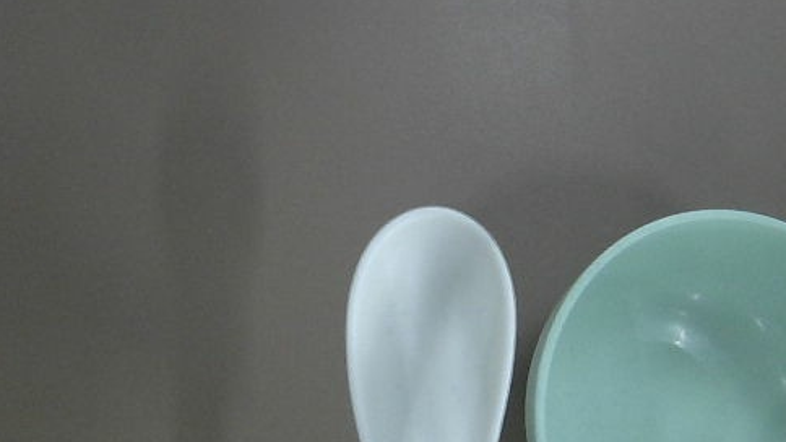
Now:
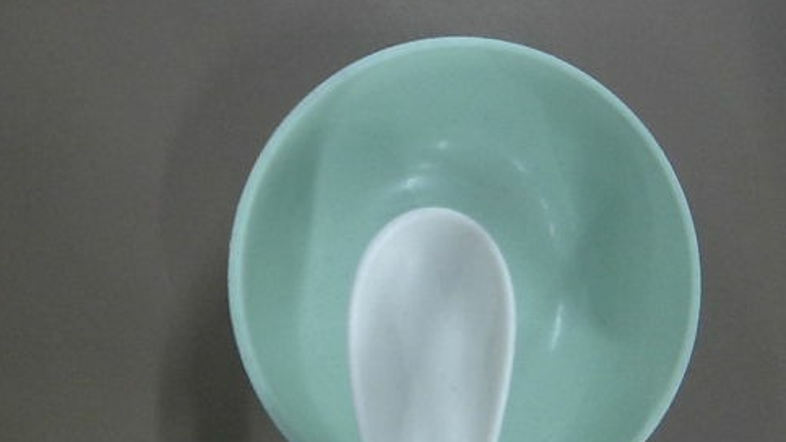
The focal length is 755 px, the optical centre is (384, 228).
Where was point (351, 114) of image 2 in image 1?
[625, 275]
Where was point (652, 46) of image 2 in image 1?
out of view
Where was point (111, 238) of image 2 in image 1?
hidden
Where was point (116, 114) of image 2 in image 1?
hidden
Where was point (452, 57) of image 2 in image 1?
[722, 232]
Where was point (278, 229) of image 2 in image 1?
[556, 373]
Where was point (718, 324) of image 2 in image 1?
out of view
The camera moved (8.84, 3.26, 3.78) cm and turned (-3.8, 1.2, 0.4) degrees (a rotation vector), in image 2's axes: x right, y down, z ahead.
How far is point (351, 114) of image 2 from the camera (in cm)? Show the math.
Match in image 1: (625, 275)
Lens distortion: small
Without the rotation = (625, 275) rotated by (3.8, -1.2, -0.4) degrees = (607, 223)
Parallax in x = 607 − 351 = 256 px
Pixels from centre = 607 − 384 = 223 px
Depth = (focal length × move right − pixels from centre × move ahead) / parallax = (755 × 8.84 − 223 × 3.78) / 256 = (6674.2 − 842.94) / 256 = 5831.26 / 256 = 22.8 cm
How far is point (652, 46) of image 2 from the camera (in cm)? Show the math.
Match in image 1: out of view, so can't triangulate
Depth by eye ≈ 28.2 cm
